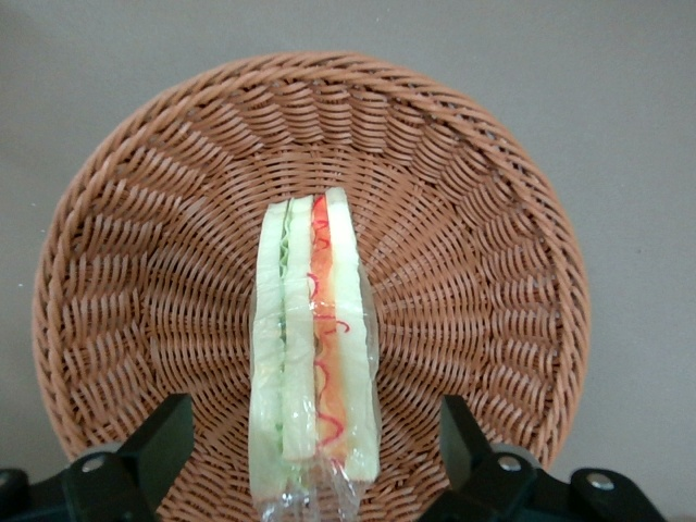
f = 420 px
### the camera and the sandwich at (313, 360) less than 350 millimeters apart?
Yes.

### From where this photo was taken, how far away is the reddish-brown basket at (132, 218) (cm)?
23.9 centimeters.

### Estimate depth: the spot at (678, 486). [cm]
29.2 centimeters.

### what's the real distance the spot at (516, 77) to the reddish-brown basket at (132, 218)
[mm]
249 millimeters.

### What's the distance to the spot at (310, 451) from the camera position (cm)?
15.0 centimeters.

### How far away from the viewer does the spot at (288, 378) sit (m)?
0.165 meters.

